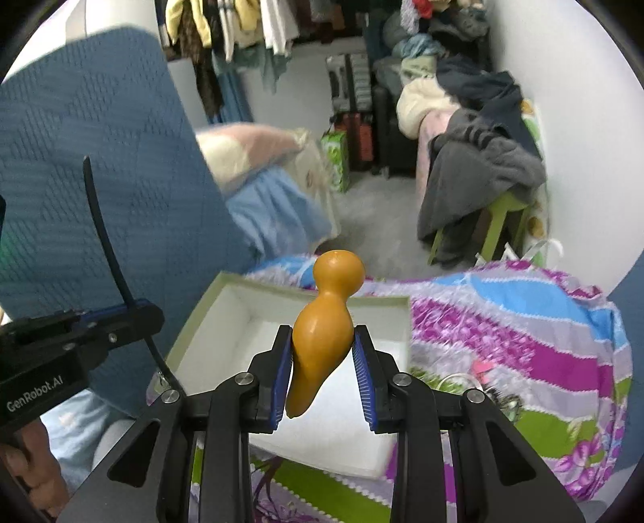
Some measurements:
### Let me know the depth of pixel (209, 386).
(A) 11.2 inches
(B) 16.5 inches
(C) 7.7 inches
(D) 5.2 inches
A

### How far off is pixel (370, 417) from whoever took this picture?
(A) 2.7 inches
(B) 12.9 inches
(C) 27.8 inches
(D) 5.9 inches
A

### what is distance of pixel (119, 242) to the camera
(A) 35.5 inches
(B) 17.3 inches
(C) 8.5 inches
C

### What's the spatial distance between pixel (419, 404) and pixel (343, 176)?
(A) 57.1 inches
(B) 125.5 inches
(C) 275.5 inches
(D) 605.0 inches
A

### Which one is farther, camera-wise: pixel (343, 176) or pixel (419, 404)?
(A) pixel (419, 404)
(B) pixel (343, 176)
B

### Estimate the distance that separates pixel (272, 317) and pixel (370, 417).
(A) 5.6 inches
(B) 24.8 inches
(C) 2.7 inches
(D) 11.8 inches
D

